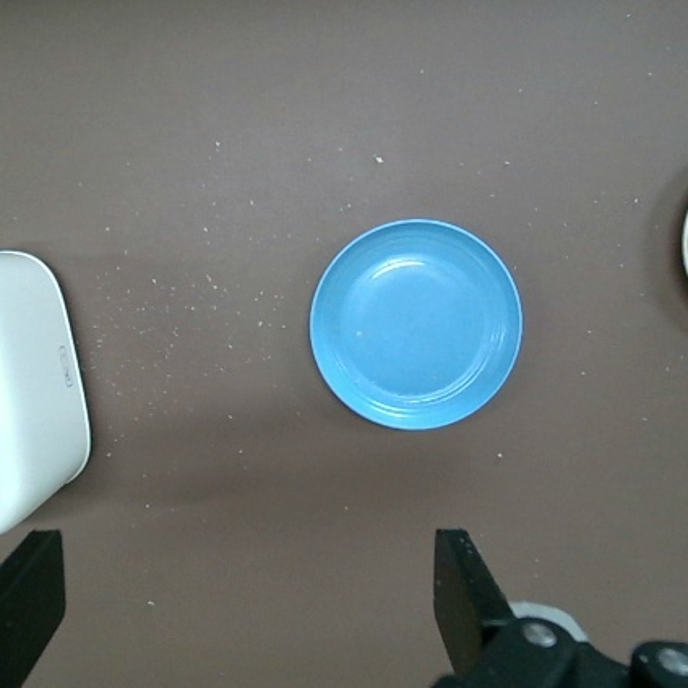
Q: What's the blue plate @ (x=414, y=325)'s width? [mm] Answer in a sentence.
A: The real width of the blue plate @ (x=414, y=325) is roughly 200 mm.
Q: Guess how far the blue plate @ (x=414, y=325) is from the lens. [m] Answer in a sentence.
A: Measured from the camera, the blue plate @ (x=414, y=325) is 0.603 m away.
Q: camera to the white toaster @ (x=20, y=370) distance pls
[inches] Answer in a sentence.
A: The white toaster @ (x=20, y=370) lies at roughly 19.1 in from the camera.
